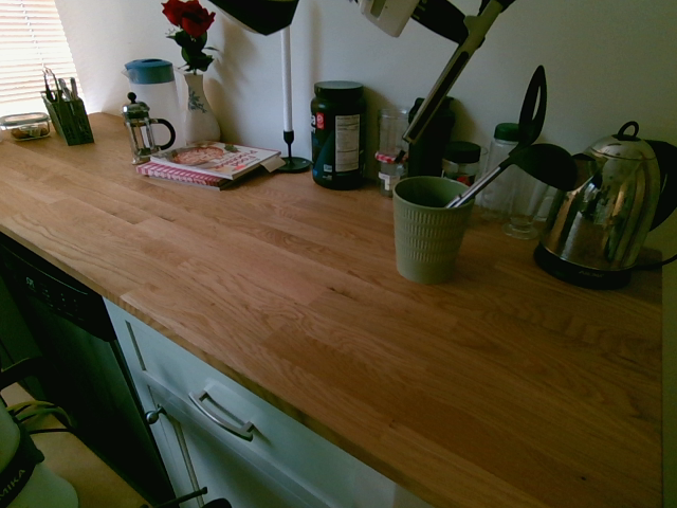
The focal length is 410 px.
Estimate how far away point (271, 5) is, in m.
0.468
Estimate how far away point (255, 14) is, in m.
0.467
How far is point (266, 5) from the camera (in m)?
0.466
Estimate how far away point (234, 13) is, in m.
0.469
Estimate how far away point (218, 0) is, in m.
0.452
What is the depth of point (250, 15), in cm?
46.8
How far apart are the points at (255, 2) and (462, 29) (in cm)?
27.2
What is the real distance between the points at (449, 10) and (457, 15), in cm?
1.3
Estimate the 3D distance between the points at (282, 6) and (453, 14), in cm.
22.5
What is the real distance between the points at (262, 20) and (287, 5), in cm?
3.4
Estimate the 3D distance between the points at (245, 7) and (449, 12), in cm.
26.2
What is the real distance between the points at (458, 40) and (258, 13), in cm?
27.3
